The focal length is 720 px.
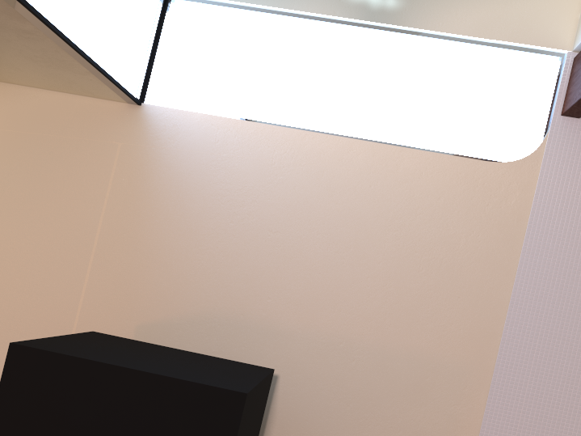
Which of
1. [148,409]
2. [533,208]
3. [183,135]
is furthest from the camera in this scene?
[183,135]

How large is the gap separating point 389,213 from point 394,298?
0.41 m

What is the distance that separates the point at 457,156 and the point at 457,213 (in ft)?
0.93

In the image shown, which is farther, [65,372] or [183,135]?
[183,135]

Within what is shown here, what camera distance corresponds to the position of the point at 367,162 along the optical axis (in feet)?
11.8

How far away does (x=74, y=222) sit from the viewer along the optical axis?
3684 mm

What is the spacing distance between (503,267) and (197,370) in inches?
63.5

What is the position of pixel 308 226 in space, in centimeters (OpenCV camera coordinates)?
(9, 5, 357)

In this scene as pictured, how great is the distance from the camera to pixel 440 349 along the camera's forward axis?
344cm

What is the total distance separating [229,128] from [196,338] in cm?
108

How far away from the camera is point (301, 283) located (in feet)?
11.6

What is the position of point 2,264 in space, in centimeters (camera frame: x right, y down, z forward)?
(-150, 24, 369)

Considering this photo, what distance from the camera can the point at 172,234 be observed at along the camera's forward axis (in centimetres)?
363

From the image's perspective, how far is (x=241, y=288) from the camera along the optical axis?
3.56 m

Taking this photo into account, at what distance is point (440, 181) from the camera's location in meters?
3.54

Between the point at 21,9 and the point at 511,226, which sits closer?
the point at 21,9

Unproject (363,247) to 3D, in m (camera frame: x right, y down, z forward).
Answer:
(0.36, 0.15, 3.53)

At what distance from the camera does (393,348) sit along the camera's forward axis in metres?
3.46

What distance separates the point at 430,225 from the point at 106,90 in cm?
171

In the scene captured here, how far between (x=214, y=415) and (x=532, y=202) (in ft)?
6.34

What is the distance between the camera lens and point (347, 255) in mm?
3531

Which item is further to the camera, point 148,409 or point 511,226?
point 511,226

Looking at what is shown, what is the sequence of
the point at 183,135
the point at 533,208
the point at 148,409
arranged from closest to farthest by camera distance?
the point at 148,409, the point at 533,208, the point at 183,135
